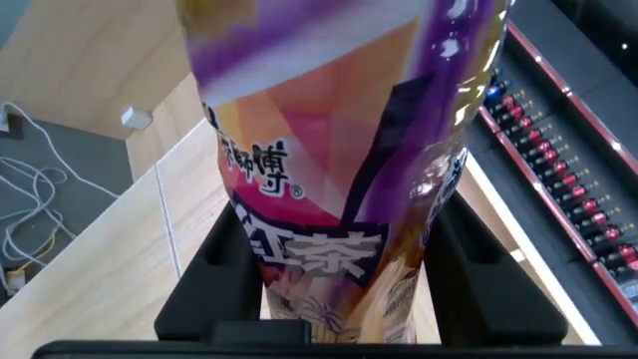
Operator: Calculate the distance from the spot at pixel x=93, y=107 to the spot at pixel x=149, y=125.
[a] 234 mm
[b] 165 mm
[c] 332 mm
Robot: [a]
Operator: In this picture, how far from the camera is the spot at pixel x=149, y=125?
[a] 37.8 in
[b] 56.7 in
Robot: [b]
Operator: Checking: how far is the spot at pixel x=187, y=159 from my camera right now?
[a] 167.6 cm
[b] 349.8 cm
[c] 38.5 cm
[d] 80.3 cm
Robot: [c]
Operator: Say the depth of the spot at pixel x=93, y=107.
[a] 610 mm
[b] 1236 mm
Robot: [b]
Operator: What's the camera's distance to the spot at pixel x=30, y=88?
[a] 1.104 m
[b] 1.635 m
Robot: [a]
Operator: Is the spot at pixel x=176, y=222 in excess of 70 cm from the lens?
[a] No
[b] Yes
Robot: [a]
